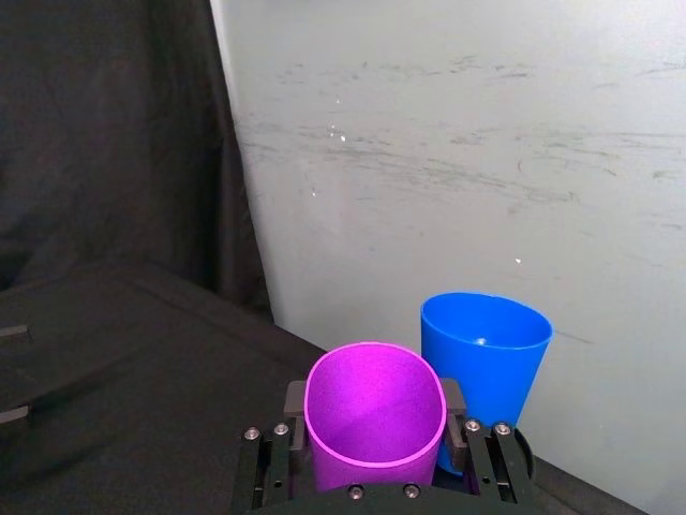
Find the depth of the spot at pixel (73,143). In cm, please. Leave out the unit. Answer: 67.5
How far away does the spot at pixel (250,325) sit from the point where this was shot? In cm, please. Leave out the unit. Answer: 53.8
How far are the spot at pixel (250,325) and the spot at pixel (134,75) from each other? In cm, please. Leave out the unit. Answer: 49.1
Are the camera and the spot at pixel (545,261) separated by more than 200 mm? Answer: yes
